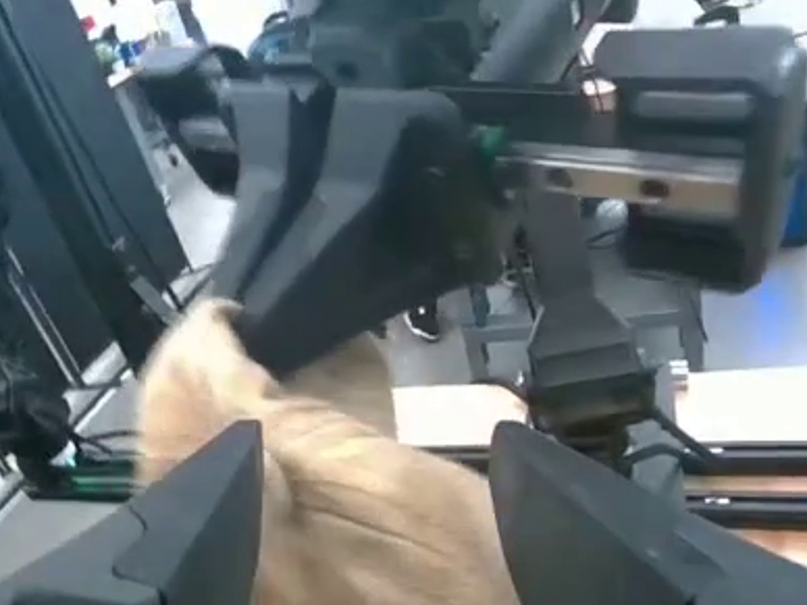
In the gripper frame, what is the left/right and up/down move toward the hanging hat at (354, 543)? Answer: Slide 2 millimetres left and 27 millimetres down.
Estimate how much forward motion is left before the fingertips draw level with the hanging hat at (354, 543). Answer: 15 millimetres more.
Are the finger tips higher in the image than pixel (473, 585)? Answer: Yes.
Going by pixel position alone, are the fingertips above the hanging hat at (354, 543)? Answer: Yes.
